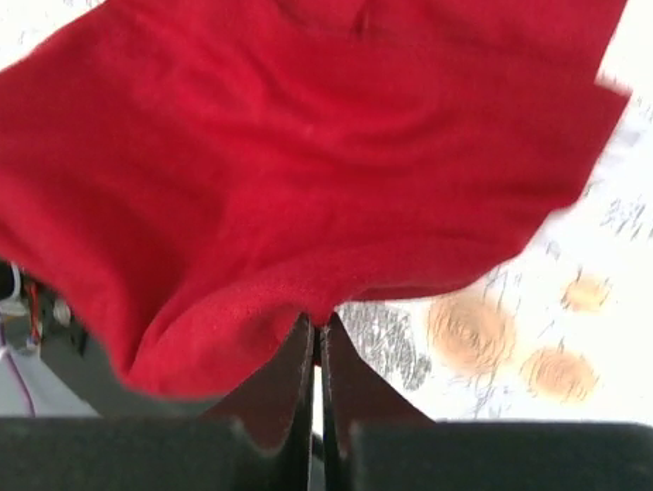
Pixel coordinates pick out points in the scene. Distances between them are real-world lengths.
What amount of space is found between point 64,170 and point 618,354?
0.765 feet

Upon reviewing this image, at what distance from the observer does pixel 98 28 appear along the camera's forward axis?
0.879 ft

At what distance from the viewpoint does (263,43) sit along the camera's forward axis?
0.255m

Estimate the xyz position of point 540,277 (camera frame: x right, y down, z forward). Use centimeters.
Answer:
(8.7, 1.3, 22.6)

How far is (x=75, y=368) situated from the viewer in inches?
17.61

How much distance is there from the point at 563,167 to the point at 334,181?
0.304 feet

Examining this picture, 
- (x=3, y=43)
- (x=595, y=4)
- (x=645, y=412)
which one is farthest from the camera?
(x=3, y=43)

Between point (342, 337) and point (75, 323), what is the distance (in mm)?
370

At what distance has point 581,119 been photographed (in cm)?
19.8

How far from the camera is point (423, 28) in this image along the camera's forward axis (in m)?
0.221

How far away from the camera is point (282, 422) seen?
76 millimetres

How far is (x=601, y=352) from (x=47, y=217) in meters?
0.222

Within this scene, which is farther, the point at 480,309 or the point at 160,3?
the point at 160,3

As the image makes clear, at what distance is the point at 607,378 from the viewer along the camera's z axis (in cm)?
22.0

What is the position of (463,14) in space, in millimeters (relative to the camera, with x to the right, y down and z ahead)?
(52, -88, 211)

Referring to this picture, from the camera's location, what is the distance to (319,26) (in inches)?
9.62

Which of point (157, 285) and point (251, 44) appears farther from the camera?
point (251, 44)

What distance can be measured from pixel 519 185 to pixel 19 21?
0.361 meters

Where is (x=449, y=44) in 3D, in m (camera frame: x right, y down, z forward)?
(0.048, -0.078, 0.216)

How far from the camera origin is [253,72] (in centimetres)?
25.8

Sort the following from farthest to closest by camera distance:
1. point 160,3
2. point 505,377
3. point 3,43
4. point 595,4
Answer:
point 3,43 → point 160,3 → point 505,377 → point 595,4

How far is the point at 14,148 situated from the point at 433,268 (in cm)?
17.1

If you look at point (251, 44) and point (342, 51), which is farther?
point (251, 44)
